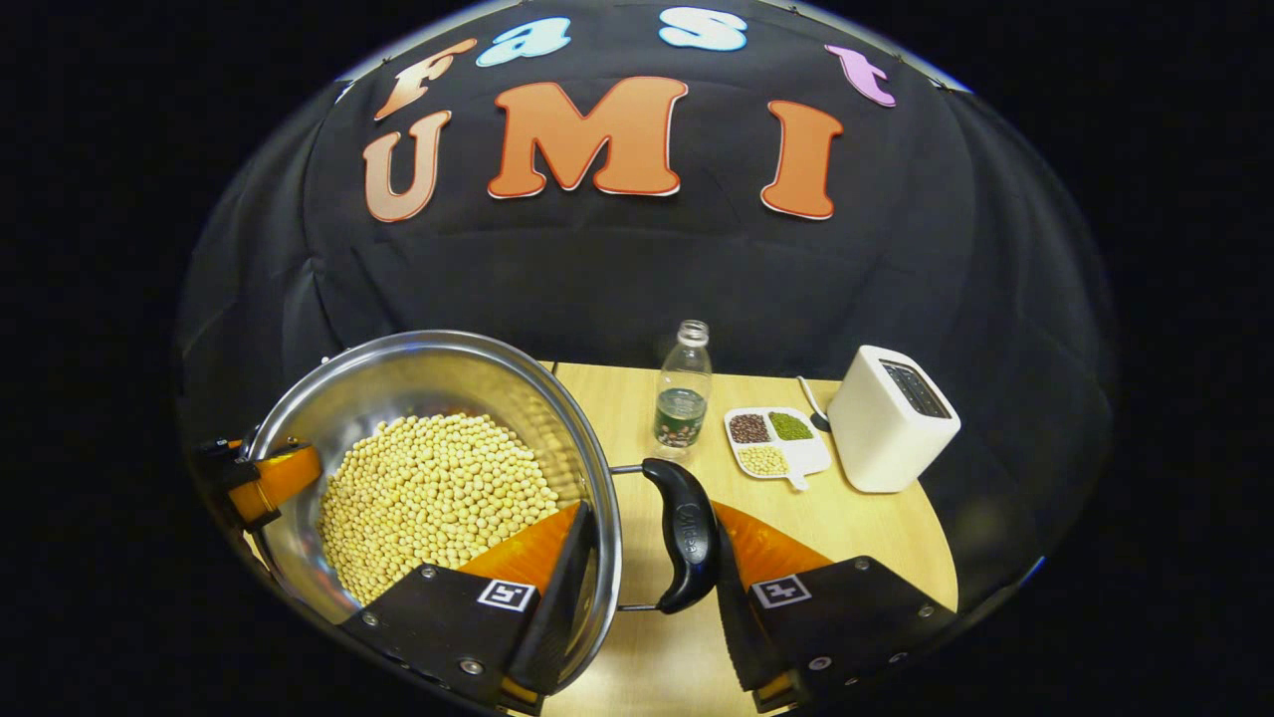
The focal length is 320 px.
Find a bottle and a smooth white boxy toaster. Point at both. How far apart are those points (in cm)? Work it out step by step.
Bottle: at (683, 386), depth ≈ 33.3 cm
Smooth white boxy toaster: at (891, 414), depth ≈ 30.8 cm
Difference across the image ≈ 27.8 cm
Depth difference = 33.3 - 30.8 = 2.5 cm
Straight-line distance = √(difference across the image² + depth difference²) = √(27.8² + 2.5²) = 27.9 cm
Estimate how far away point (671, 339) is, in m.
0.662
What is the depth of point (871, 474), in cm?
32.6
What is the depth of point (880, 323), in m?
0.603
